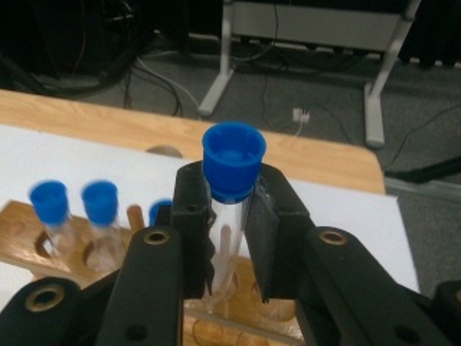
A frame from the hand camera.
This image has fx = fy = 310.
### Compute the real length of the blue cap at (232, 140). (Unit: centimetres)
~2.0 centimetres

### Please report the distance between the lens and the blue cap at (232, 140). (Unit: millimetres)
~74 millimetres

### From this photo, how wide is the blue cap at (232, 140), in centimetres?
~1.3 centimetres

